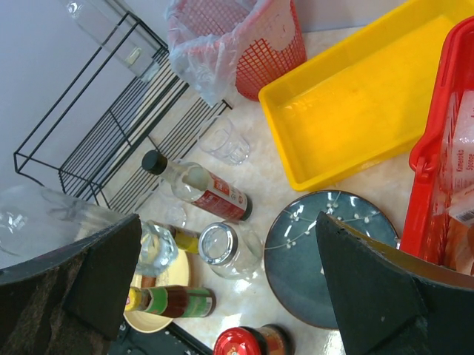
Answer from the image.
(1) is the red-labelled bottle located at column 195, row 185 on the gripper's right side
Reply YES or NO.
Solution: NO
(2) Is the blue plate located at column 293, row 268 left or right of the gripper, and by how much?
Solution: right by 9.9 centimetres
(3) What's the distance from the claw tips to the red lid?
Solution: 27.8 centimetres
